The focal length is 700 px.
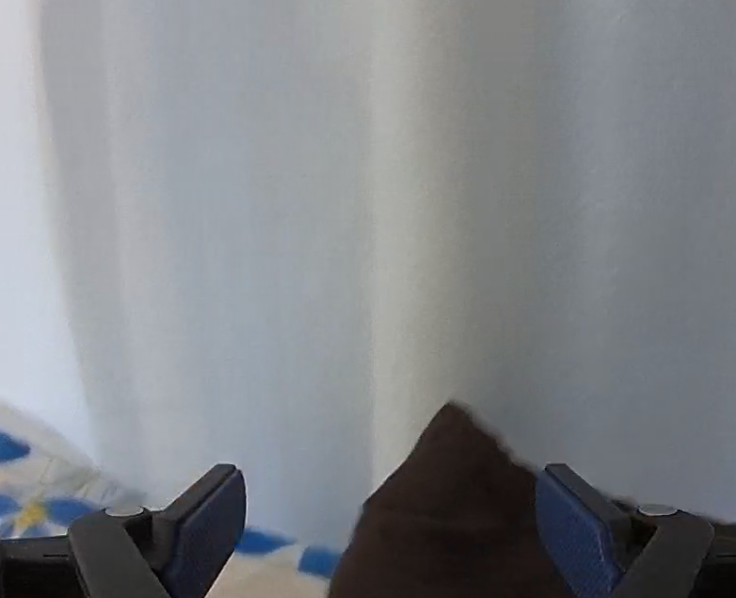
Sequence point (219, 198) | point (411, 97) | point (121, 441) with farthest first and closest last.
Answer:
point (121, 441), point (219, 198), point (411, 97)

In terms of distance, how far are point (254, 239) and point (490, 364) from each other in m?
0.120

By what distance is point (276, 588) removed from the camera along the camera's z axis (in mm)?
291

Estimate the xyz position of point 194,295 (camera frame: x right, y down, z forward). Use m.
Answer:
(-0.087, -0.002, 0.349)

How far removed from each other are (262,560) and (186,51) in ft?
0.756

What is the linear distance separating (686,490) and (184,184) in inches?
10.86

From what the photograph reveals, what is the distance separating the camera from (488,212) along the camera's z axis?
277mm

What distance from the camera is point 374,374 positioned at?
32.1 centimetres

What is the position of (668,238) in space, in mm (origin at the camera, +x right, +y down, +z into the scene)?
(119, -24, 265)

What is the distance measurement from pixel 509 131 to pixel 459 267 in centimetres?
6.0

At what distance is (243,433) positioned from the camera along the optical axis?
36.8 cm

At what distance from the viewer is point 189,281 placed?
0.346 metres

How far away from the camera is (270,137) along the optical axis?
29.7 cm

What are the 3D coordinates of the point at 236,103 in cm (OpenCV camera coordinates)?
(-5.7, -8.4, 29.6)

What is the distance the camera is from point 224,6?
276 mm

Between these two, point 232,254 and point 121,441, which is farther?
point 121,441

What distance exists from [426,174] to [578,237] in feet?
0.213

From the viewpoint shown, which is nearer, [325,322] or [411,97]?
[411,97]

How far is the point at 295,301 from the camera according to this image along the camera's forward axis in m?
0.327

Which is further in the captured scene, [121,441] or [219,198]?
[121,441]

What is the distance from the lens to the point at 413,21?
0.826ft

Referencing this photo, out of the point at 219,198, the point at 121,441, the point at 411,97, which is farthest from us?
the point at 121,441

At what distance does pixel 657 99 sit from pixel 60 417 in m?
0.374
